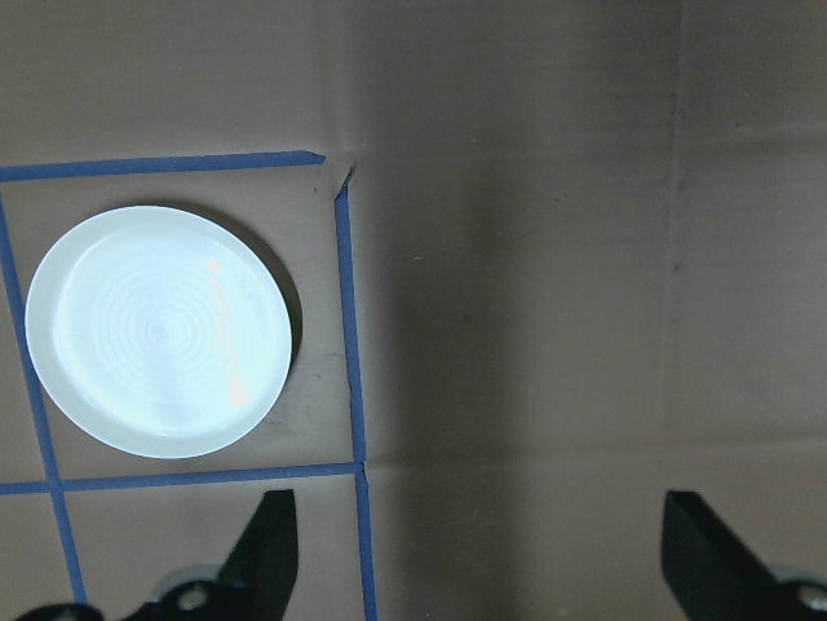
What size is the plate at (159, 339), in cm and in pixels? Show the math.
True size ~ 18.6 cm
Opposite edges: (26, 331), (290, 331)
Apparent size = 290 - 26 = 264 px
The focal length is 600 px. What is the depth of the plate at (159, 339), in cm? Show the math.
Distance from the camera = focal length * true size / apparent size = 600 * 18.6 / 264 = 42.3 cm
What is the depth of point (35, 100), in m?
0.399
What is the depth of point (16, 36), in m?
0.390
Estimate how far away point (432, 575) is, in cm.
49.1
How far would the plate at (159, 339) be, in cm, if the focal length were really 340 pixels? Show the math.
Distance from the camera = focal length * true size / apparent size = 340 * 18.6 / 264 = 24.0 cm
